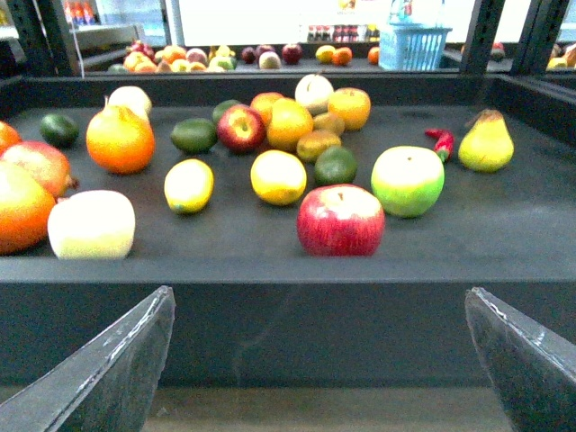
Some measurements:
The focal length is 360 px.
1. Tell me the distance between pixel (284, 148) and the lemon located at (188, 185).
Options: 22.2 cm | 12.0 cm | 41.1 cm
22.2 cm
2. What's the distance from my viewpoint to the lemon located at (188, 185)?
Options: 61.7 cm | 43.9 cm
43.9 cm
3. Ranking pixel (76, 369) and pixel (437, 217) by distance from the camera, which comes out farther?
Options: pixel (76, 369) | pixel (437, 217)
pixel (437, 217)
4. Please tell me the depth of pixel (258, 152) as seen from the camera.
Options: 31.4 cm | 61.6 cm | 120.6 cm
61.6 cm
